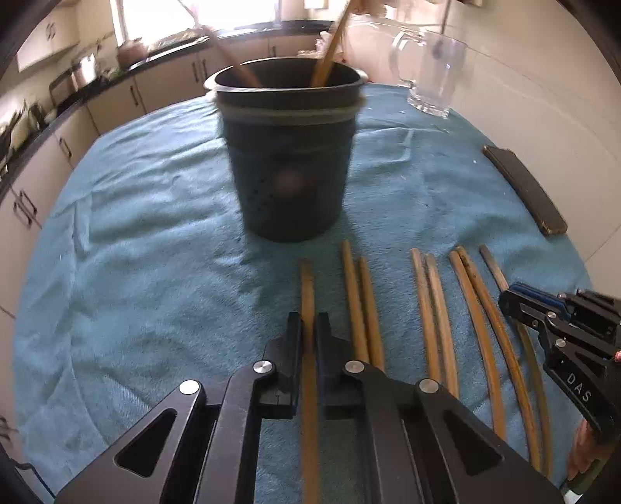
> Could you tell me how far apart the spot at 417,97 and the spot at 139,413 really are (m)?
0.513 m
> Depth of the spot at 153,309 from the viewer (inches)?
5.1 in
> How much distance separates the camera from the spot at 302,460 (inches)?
3.5 in
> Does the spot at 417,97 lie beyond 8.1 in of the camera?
Yes
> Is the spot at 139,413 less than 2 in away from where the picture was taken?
No
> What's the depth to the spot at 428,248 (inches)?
6.3 in
